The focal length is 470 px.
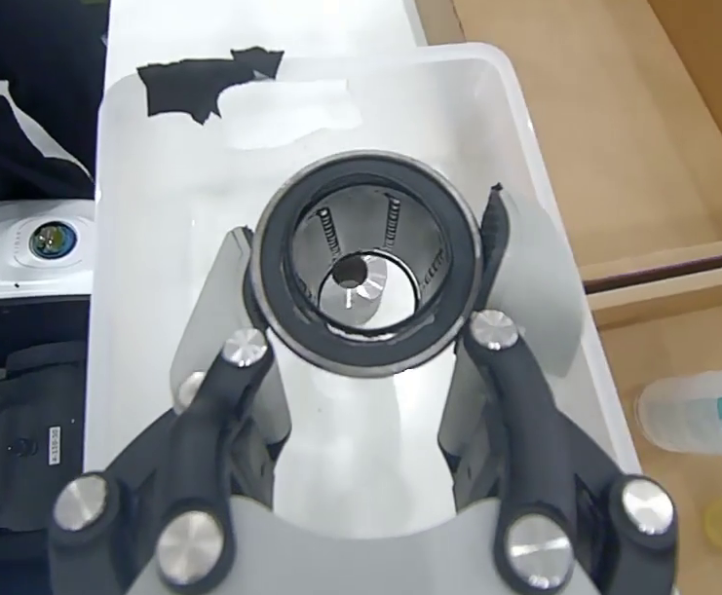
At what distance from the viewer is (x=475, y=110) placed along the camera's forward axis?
0.242 metres

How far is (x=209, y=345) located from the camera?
0.319 ft

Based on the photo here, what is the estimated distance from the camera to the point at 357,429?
0.876ft

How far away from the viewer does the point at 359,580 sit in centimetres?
6.0

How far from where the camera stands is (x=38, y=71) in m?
0.526

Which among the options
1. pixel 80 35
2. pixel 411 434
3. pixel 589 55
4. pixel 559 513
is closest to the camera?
pixel 559 513

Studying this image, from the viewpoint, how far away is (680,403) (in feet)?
0.742

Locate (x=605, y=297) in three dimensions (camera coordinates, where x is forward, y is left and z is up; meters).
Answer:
(0.215, -0.114, 0.000)

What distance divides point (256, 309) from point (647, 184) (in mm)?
304

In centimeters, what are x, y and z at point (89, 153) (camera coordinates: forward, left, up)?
(66.3, 40.1, 21.0)

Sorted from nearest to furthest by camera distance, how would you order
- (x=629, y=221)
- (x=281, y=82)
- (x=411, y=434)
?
(x=281, y=82)
(x=411, y=434)
(x=629, y=221)

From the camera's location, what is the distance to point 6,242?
1.702 ft

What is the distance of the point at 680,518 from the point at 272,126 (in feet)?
1.012

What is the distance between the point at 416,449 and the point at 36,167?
0.561 meters

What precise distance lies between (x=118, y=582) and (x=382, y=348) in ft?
0.188

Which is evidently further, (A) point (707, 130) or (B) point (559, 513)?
(A) point (707, 130)

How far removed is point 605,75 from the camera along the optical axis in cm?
32.3

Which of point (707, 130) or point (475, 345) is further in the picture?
point (707, 130)

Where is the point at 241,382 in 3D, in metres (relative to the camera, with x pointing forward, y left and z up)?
(0.086, 0.022, -0.014)

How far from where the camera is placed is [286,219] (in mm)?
107

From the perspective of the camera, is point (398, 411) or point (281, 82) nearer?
point (281, 82)

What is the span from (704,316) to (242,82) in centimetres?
30.4

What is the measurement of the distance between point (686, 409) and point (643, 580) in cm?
19.9
